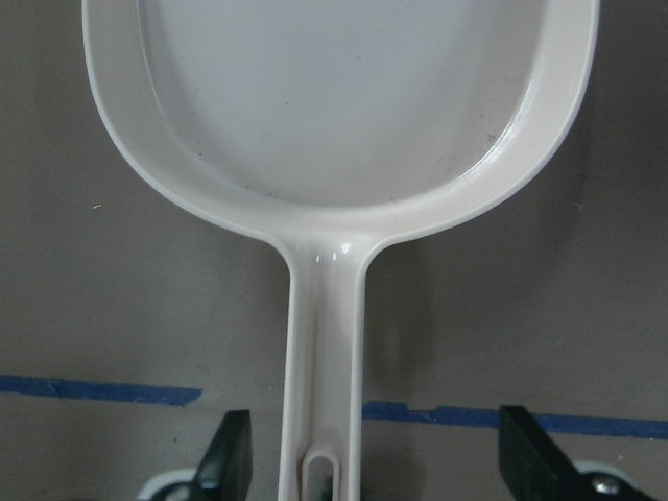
1. The gripper must shift which way to line up with the handle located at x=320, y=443, left or right?
left
2. on the wrist cam picture how far up or down is the handle from where the fingers aim
Report lengths in inches.
down 0.7in
3. What forward distance along the approach axis separates the fingertips from the handle (inches)?
0.8in
